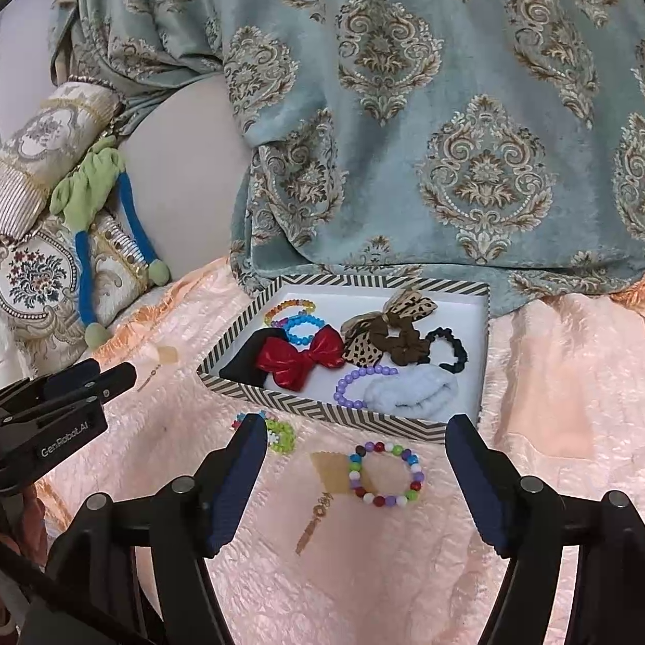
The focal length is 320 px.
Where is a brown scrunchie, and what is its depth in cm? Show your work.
Position in the image: (407, 347)
Endpoints: (383, 350), (413, 327)
Span in pixels = √((413 - 383)² + (350 - 327)²) = 38 px
Actual span ≈ 4.5 cm
Distance from the camera = focal length × actual span / span in pixels = 320 × 4.5 / 38 = 37.9 cm
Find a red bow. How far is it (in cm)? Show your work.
Position in the image: (280, 359)
Endpoints: (259, 369), (342, 352)
Span in pixels = √((342 - 259)² + (369 - 352)²) = 85 px
Actual span ≈ 10.2 cm
Distance from the camera = focal length × actual span / span in pixels = 320 × 10.2 / 85 = 38.4 cm
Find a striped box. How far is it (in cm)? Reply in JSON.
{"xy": [393, 425], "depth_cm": 28.1}
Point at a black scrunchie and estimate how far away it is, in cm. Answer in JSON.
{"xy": [445, 333], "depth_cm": 37.4}
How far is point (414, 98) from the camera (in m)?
0.40
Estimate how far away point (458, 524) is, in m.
0.21
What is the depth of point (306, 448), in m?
0.30
